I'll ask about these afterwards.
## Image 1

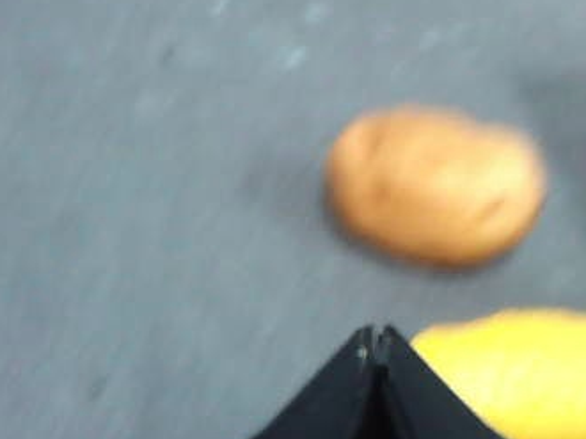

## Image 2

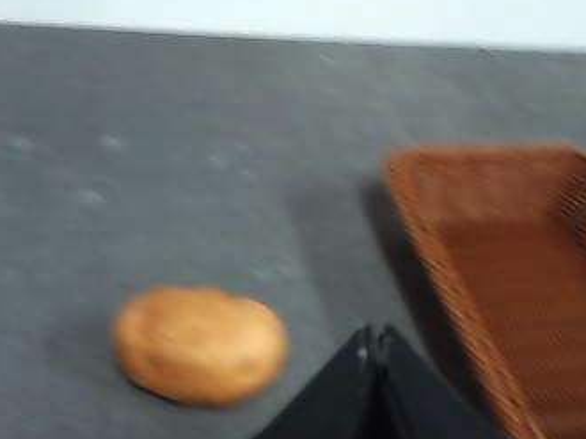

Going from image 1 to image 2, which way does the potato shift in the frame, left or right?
left
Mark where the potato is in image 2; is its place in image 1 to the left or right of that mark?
right
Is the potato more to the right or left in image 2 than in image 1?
left
